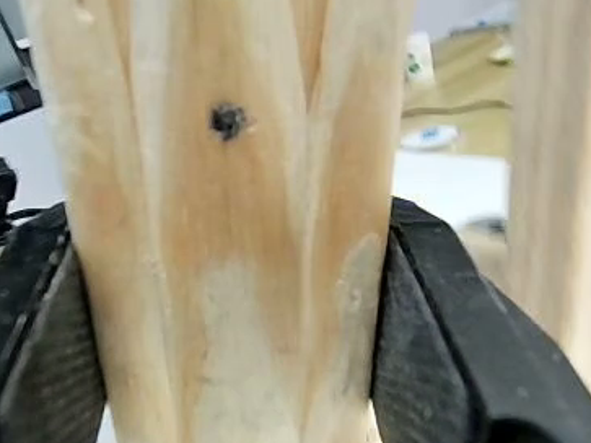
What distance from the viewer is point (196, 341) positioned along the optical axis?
0.234ft

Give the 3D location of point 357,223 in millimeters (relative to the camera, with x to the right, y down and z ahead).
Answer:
(8, 0, 69)

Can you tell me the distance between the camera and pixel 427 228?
0.08 meters

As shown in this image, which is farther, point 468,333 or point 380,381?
point 380,381

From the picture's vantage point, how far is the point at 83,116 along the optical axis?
58mm

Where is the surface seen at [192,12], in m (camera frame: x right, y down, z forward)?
(-0.012, -0.024, 0.054)

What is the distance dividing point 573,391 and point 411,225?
0.03 metres

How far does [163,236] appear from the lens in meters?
0.06

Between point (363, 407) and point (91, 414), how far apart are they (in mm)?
44

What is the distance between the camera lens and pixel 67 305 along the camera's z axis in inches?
2.52

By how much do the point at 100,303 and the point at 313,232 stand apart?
33mm

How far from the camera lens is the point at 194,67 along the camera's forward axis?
56 millimetres

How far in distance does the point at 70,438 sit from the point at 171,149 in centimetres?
4.3

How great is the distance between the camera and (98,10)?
2.12 inches

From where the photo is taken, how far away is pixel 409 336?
0.07 metres

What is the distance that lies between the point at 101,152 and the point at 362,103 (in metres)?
0.03

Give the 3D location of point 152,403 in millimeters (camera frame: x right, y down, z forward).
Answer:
(-23, 29, 78)

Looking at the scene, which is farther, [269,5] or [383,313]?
[383,313]

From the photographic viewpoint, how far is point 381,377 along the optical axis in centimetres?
8.0
